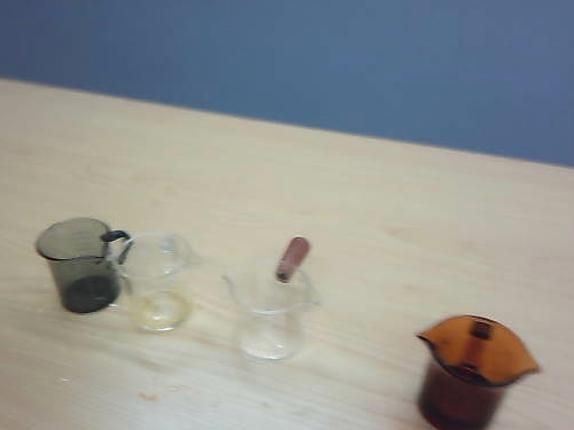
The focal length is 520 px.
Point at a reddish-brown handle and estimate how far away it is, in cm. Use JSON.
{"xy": [297, 249], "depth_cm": 43.9}
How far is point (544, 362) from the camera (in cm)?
39.7
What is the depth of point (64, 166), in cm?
64.6
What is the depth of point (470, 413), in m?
0.333
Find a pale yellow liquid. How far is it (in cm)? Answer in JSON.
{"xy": [157, 310], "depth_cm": 44.8}
